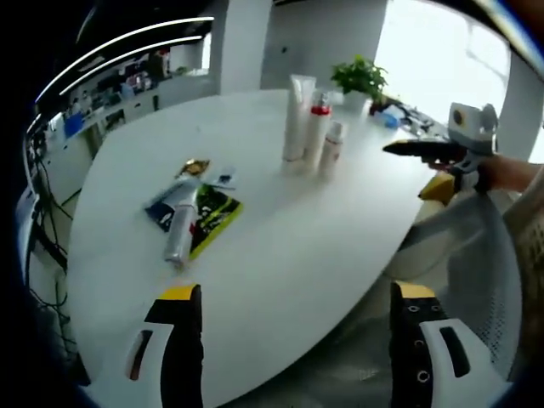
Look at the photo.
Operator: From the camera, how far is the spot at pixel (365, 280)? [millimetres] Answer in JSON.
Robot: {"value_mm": 208}
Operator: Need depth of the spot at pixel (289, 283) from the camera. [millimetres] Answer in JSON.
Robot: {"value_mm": 198}
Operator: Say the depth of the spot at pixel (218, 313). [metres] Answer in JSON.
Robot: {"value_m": 0.162}
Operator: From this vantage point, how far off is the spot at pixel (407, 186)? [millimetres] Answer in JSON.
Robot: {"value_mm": 384}
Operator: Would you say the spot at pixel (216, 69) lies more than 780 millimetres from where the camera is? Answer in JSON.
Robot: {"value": true}
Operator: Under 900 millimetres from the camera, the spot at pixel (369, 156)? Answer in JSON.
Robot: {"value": true}
